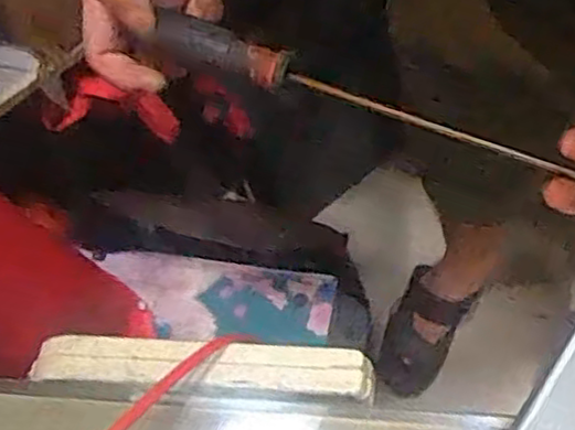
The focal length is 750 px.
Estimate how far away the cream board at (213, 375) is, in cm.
40.4
